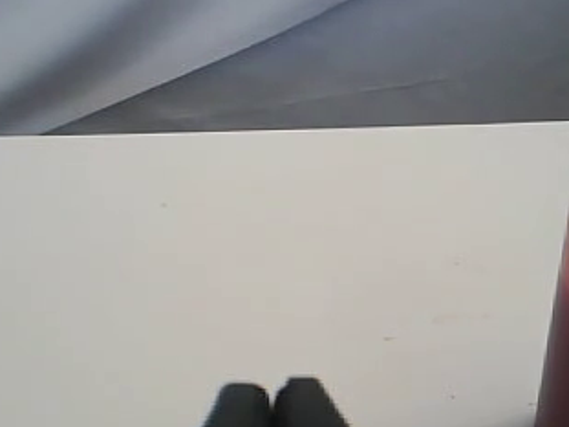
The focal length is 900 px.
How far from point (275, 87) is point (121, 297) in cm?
69.3

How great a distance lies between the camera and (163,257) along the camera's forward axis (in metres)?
0.54

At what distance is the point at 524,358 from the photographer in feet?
1.47

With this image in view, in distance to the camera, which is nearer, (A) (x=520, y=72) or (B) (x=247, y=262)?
(B) (x=247, y=262)

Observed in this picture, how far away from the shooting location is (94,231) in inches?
22.27

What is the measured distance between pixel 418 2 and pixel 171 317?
0.76 meters

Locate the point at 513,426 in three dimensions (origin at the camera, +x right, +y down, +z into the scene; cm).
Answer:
(10.2, 9.5, 40.5)

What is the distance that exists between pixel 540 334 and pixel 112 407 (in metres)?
0.22

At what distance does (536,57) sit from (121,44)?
0.53 metres

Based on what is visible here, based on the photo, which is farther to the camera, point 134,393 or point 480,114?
point 480,114

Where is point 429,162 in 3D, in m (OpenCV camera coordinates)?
(0.103, -0.036, 0.648)

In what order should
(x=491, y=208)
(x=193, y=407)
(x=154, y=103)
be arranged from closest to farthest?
(x=193, y=407)
(x=491, y=208)
(x=154, y=103)

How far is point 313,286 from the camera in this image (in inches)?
19.96

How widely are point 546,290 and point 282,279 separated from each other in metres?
0.15

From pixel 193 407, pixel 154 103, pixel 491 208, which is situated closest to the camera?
pixel 193 407

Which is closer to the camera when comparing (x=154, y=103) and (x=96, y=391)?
(x=96, y=391)

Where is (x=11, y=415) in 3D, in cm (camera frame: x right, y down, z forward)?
(-12.7, 9.4, 41.5)

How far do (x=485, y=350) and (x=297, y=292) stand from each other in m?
0.11

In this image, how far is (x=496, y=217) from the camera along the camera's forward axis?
57.4 centimetres

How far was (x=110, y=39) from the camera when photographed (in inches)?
43.87

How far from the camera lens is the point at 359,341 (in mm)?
461

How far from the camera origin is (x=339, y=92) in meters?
1.17

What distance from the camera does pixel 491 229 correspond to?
56.0cm
